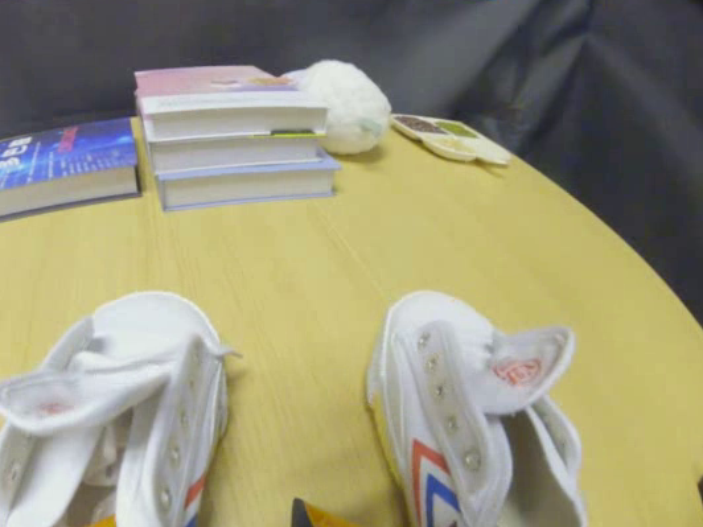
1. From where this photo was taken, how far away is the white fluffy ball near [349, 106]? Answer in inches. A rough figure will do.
18 in.
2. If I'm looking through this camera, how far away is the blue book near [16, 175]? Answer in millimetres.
315 mm.
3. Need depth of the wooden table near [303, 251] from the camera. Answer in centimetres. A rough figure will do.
35 cm.
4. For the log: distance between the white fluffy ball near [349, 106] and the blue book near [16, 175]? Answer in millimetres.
354 mm.
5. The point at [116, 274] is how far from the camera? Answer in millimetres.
284 mm.
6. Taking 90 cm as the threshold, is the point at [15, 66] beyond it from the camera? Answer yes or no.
No.
